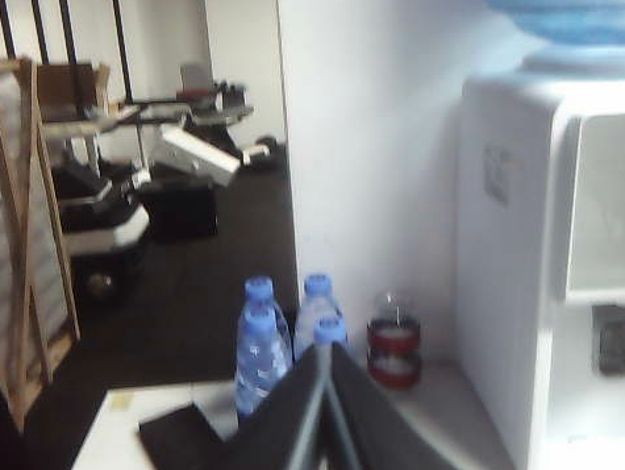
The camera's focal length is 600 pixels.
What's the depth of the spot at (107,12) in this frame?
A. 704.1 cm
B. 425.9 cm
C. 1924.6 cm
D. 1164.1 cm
B

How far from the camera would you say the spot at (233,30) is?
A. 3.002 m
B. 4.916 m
B

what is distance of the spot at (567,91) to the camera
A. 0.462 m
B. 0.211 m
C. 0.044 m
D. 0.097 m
A

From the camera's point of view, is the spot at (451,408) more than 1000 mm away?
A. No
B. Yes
A

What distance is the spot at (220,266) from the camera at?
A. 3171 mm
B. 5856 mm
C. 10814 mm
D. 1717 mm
A

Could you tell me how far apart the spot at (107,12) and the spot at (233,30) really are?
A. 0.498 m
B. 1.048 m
B

